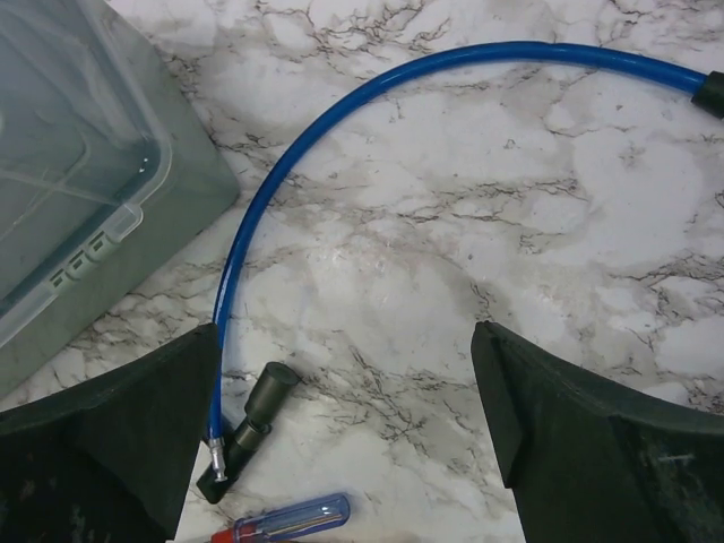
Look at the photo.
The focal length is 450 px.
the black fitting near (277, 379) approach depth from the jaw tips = 0.070 m
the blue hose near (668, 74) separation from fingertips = 0.282 m
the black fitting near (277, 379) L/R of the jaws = Left
